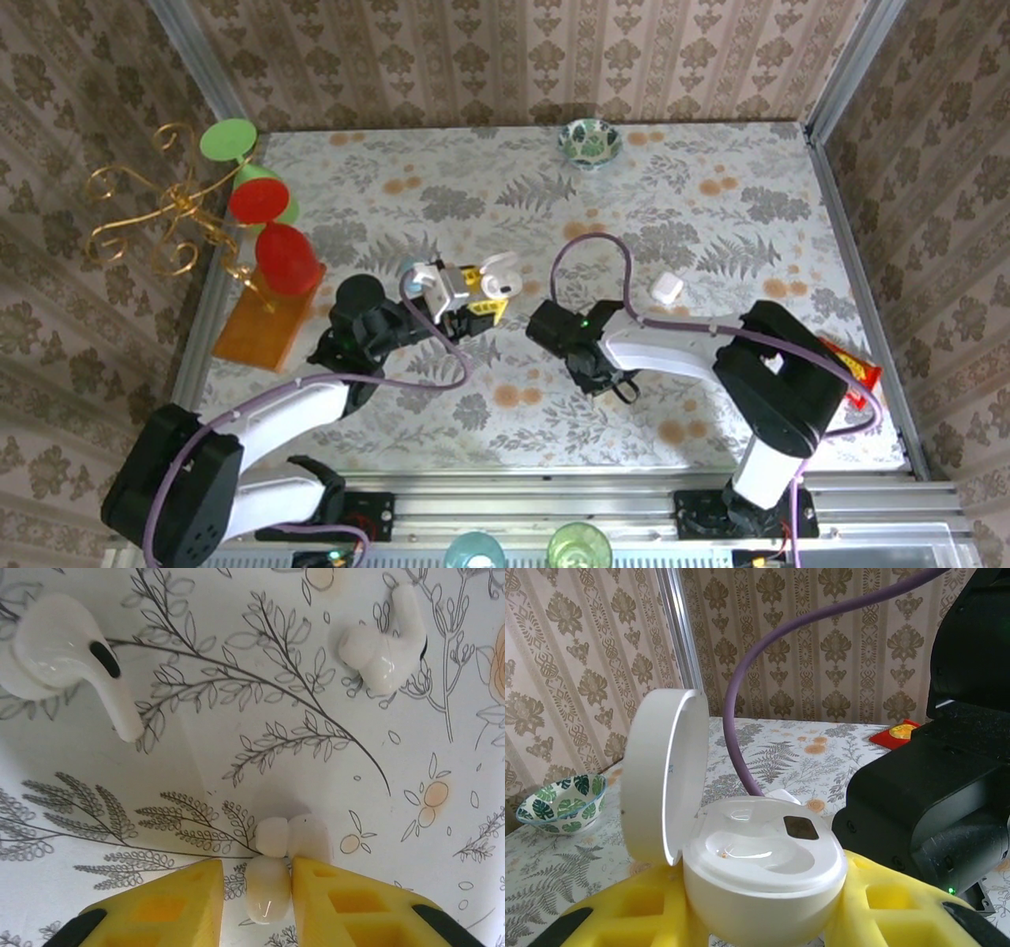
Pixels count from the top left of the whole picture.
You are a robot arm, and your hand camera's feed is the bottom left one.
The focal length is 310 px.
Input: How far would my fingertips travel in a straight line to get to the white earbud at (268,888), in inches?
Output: 0.2 in
